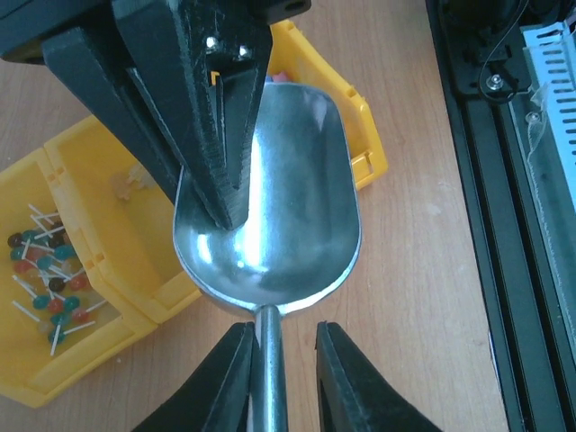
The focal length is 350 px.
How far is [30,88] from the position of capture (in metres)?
0.428

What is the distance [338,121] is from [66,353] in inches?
11.22

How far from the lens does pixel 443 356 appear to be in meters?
0.287

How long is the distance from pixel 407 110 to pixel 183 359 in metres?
0.322

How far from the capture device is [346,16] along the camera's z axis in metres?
0.399

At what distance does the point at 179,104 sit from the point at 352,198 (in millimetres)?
68

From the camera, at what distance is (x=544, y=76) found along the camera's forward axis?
34.7cm

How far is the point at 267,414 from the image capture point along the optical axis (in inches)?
2.98

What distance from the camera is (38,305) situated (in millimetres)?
329

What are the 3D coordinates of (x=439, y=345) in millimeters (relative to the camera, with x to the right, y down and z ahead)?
(129, 106, 290)

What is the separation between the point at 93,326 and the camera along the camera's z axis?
1.078ft

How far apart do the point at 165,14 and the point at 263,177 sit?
2.76 inches

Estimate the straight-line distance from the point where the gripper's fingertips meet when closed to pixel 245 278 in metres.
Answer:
0.032

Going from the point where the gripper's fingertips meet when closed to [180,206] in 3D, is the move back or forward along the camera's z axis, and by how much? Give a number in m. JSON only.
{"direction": "forward", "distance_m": 0.026}

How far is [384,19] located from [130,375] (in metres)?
0.450

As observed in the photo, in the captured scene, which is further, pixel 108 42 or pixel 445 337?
pixel 445 337

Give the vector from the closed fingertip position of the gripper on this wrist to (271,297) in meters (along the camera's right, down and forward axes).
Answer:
(-0.005, -0.008, 0.020)

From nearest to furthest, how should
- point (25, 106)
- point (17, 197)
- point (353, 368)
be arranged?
point (353, 368) → point (17, 197) → point (25, 106)

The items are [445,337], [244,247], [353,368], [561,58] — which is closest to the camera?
[353,368]

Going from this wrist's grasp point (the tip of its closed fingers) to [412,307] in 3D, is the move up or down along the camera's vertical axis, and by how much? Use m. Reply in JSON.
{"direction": "down", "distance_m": 0.042}

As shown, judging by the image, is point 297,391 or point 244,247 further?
point 297,391

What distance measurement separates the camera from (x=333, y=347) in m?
0.076

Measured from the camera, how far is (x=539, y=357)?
0.918 ft

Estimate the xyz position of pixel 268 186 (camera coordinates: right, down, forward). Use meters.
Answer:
(-0.006, -0.013, 0.144)

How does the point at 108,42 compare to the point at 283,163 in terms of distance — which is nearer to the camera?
the point at 108,42

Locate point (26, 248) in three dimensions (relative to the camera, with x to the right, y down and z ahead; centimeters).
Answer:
(-25.1, 3.0, 33.9)

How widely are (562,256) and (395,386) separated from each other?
0.181 m
